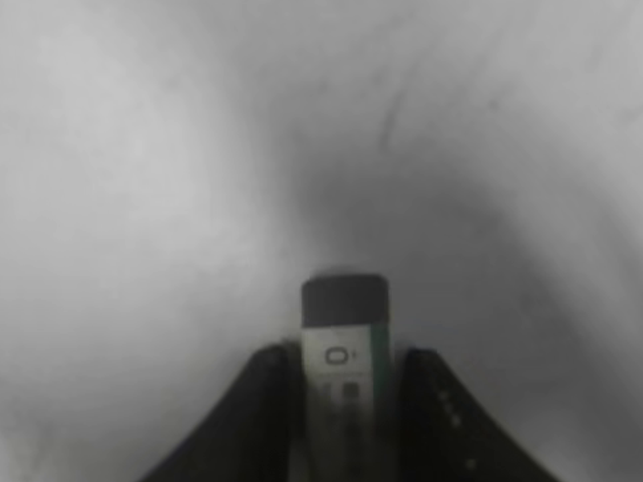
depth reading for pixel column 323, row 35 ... 0.109m
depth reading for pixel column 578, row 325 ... 0.119m
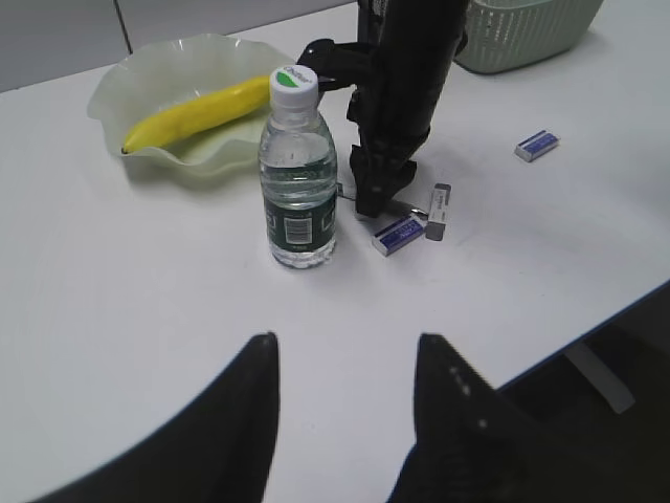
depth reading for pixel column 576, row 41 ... 0.655m
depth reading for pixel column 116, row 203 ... 0.489m
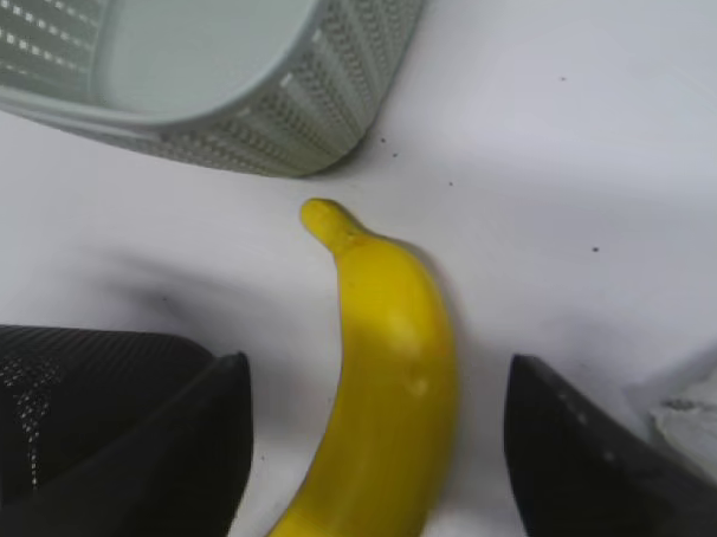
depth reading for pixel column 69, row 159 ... 0.235m
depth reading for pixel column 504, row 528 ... 0.175m
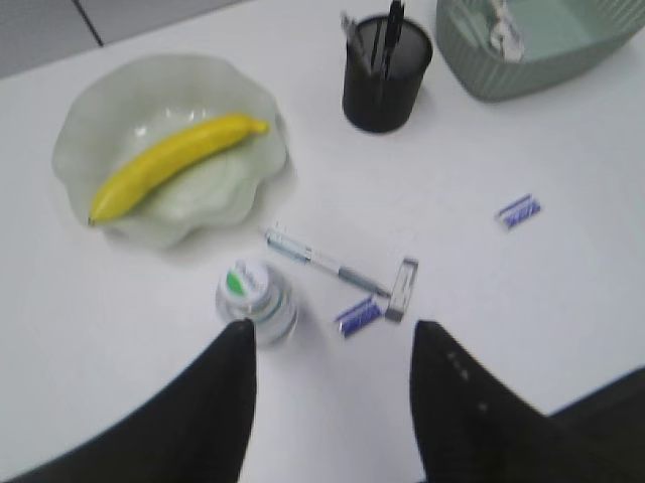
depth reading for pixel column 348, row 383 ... 0.453m
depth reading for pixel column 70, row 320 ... 0.465m
